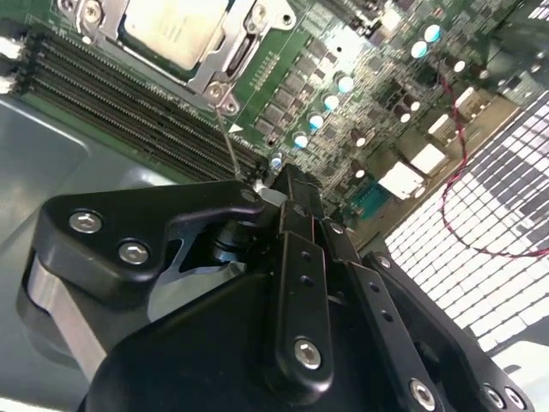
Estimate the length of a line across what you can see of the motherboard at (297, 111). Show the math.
Actual size ≈ 24.9 cm
Edges: (44, 111), (481, 111)
Size in pixels = 481 - 44 = 437 px
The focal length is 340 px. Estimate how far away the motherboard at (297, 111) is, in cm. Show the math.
Distance = focal length × actual size / size in pixels = 340 × 24.9 / 437 = 19.4 cm
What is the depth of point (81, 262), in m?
0.065
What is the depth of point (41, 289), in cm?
7.1
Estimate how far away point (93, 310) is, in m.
0.066
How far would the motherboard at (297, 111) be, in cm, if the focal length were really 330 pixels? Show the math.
Distance = focal length × actual size / size in pixels = 330 × 24.9 / 437 = 18.8 cm
